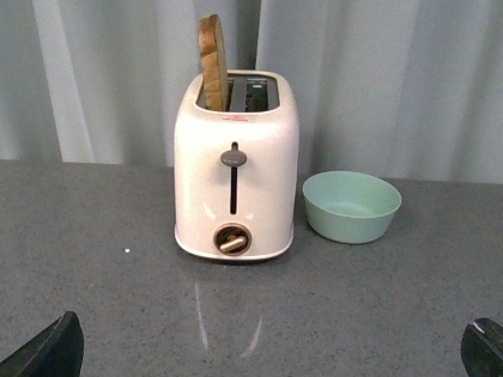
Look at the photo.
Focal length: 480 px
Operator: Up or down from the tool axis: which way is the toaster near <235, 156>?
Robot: down
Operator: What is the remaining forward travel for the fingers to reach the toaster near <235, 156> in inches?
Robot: approximately 13.2 inches
